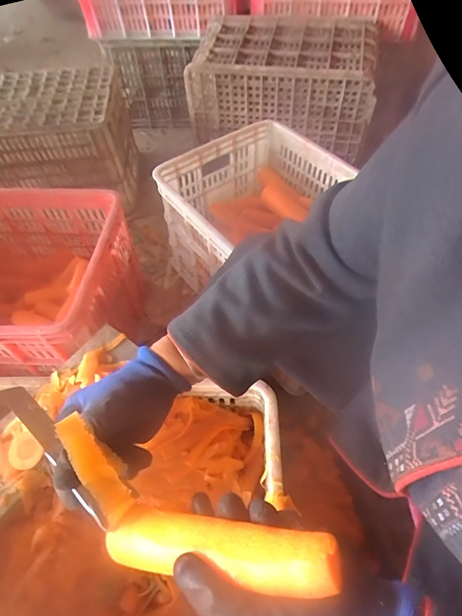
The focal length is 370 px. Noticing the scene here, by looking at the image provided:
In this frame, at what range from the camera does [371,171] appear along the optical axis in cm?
28.6

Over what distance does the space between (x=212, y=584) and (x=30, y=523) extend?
0.46m

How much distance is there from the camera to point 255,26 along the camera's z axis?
106.5 centimetres

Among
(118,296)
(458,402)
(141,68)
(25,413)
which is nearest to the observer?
(458,402)

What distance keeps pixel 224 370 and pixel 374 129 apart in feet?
2.98

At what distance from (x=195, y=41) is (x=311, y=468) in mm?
1290

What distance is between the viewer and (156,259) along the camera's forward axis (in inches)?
41.46

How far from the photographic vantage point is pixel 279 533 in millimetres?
251

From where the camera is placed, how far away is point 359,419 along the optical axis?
38.8cm

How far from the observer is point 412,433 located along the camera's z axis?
238mm

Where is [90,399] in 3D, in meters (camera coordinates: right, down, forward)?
(-0.131, 0.085, 0.347)

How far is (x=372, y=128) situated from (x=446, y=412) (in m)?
0.97

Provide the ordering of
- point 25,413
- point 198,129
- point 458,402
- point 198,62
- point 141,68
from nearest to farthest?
point 458,402 → point 25,413 → point 198,62 → point 198,129 → point 141,68

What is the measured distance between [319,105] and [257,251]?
31.03 inches

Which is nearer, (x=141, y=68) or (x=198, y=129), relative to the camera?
(x=198, y=129)

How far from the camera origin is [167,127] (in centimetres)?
138.7

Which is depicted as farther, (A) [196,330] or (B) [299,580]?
(A) [196,330]

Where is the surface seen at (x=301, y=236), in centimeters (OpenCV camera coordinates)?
(6.4, -6.6, 34.1)

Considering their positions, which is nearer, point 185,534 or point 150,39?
point 185,534

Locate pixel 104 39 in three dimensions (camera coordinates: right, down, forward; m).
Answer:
(-0.370, -0.788, 1.096)

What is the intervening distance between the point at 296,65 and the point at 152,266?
2.084ft

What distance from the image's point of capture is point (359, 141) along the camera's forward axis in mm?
1045

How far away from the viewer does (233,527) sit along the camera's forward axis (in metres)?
0.27
